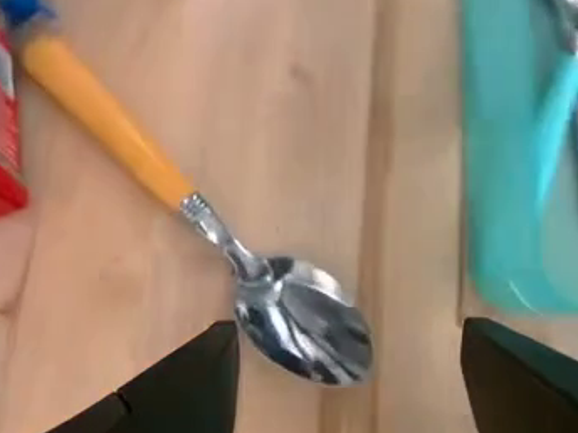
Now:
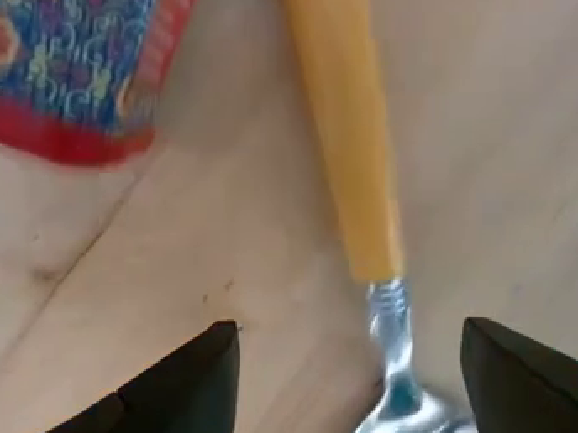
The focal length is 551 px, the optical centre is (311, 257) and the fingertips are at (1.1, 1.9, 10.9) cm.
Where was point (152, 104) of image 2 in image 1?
[9, 159]
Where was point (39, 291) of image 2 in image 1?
[5, 321]
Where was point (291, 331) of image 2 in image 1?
[165, 268]
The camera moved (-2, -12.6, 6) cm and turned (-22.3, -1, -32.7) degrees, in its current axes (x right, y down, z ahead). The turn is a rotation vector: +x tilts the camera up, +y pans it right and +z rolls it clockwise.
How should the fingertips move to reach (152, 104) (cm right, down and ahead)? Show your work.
Match in image 1: (9, 159)
Lens distortion: small
Without the rotation = (9, 159) rotated by (22.3, 1, 32.7) degrees = (144, -273)
Parallax in y = -273 - 104 = -377 px
Pixels from centre = -273 - 257 = -530 px
Depth = (focal length * move down - pixels from centre * move ahead) / parallax = (551 * (-12.6) - (-530) * 6) / (-377) = (-6942.6 - (-3180)) / (-377) = -3762.6 / (-377) = 10.0 cm
Right of the camera = (x - centre x) * depth / focal length = (152 - 311) * 10.0 / 551 = -2.9 cm
Down from the camera = (y - centre y) * depth / focal length = (104 - 257) * 10.0 / 551 = -2.8 cm
Offset = (right, down, depth) - fingertips = (-2.9, -2.8, 10.0) - (1.1, 1.9, 10.9) = (-4.0, -4.7, -0.9) cm
Would closing now pinch that exact spot? no
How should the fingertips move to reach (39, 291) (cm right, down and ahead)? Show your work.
Match in image 1: (5, 321)
Lens distortion: small
Without the rotation = (5, 321) rotated by (22.3, 1, 32.7) degrees = (67, -78)
Parallax in y = -78 - 291 = -369 px
Pixels from centre = -78 - 257 = -335 px
Depth = (focal length * move down - pixels from centre * move ahead) / parallax = (551 * (-12.6) - (-335) * 6) / (-369) = (-6942.6 - (-2010)) / (-369) = -4932.6 / (-369) = 13.4 cm
Right of the camera = (x - centre x) * depth / focal length = (39 - 311) * 13.4 / 551 = -6.6 cm
Down from the camera = (y - centre y) * depth / focal length = (291 - 257) * 13.4 / 551 = 0.8 cm
Offset = (right, down, depth) - fingertips = (-6.6, 0.8, 13.4) - (1.1, 1.9, 10.9) = (-7.7, -1.1, 2.5) cm
Would closing now pinch that exact spot? no
